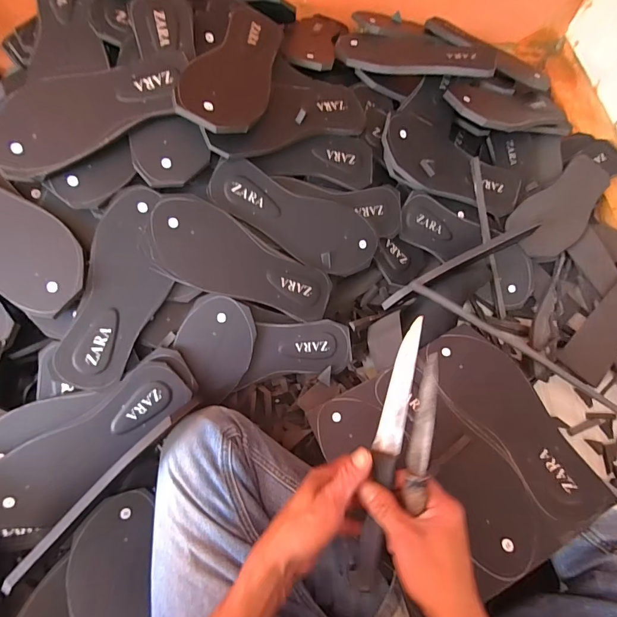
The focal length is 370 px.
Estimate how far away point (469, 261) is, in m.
0.527
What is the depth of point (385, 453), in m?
0.353
